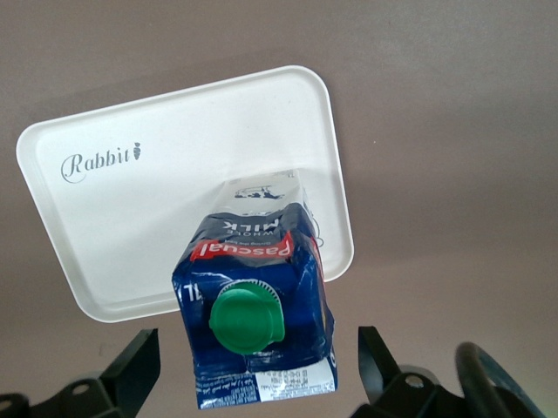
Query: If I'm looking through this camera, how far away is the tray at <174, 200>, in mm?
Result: 339 millimetres
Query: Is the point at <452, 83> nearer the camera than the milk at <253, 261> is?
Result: no
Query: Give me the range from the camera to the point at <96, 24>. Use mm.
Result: 301 millimetres
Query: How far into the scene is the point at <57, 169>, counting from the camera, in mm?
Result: 330 millimetres
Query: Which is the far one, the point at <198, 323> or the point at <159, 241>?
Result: the point at <159, 241>
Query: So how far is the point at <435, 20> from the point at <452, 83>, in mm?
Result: 58 millimetres
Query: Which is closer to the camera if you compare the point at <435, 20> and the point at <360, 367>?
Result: the point at <360, 367>
